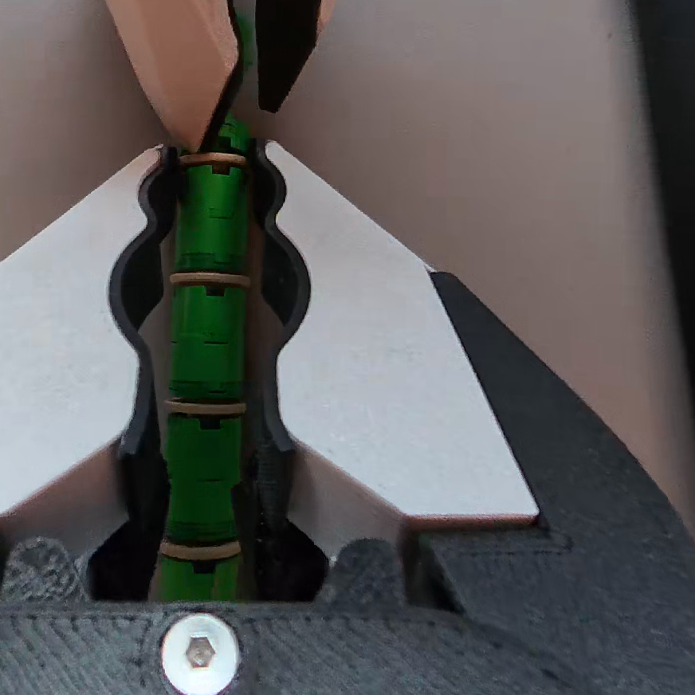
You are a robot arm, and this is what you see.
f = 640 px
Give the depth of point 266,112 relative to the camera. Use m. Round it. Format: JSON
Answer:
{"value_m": 0.15}
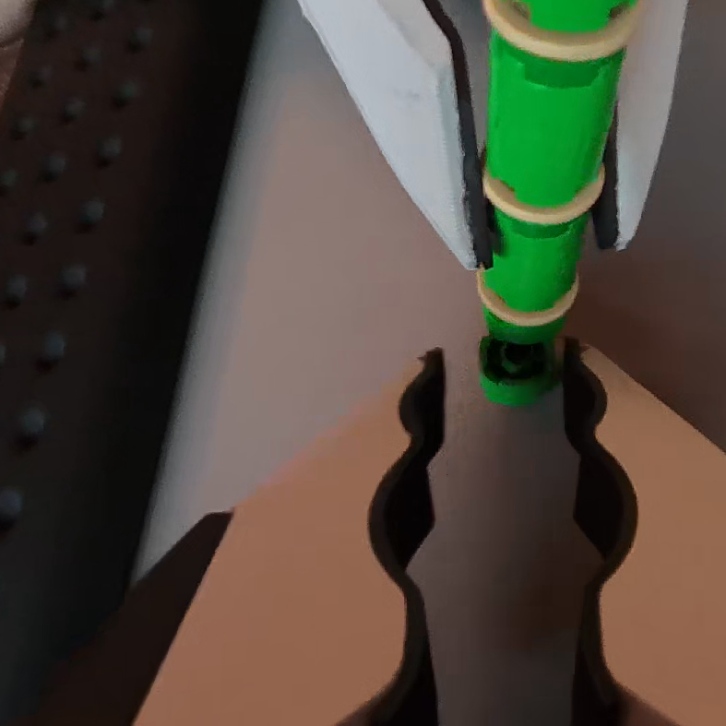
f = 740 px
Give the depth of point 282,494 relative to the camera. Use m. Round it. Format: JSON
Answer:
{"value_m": 0.10}
